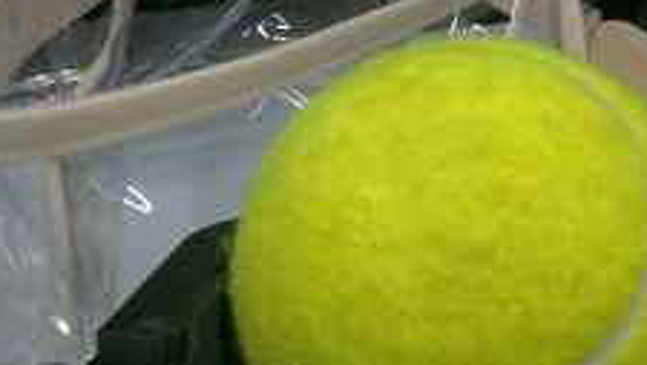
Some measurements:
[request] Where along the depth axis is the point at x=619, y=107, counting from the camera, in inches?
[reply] 2.7
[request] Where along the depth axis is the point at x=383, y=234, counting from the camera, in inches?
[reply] 2.5
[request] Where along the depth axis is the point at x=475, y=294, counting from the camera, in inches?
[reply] 2.3
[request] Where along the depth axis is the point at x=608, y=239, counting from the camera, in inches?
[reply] 2.3
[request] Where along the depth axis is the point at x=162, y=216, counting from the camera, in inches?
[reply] 14.4
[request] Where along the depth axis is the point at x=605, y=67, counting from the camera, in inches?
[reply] 18.4
